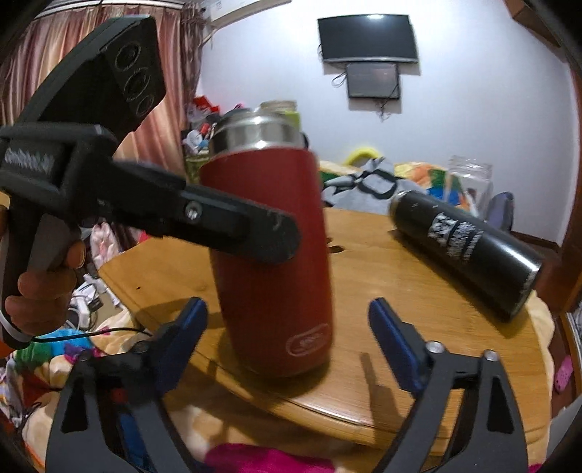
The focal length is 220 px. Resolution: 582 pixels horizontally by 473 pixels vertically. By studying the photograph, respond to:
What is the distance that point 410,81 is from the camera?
1.152m

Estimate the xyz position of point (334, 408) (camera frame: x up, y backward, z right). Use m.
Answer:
(-0.090, -0.095, 0.027)

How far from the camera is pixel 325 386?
0.356ft

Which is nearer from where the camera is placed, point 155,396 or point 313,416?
point 155,396

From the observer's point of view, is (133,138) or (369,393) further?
(133,138)

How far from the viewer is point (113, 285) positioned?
20.8cm

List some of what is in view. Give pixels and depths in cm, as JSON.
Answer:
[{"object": "red cup", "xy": [276, 303], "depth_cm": 9.0}]

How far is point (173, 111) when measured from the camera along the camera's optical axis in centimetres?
166.5

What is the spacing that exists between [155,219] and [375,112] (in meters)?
1.822

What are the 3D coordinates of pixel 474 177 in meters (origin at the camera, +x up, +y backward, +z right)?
(0.076, -0.187, 0.222)

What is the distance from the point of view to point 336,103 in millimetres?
1517

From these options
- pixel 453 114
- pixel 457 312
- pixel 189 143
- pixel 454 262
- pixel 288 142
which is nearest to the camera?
pixel 288 142

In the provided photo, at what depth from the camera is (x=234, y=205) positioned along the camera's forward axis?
74mm

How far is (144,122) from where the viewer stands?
1.409m

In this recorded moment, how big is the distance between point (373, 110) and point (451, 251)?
168.6 centimetres

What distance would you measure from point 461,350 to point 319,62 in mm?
1982

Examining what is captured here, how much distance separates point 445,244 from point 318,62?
1.880m

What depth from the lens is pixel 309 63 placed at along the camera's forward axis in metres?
1.413
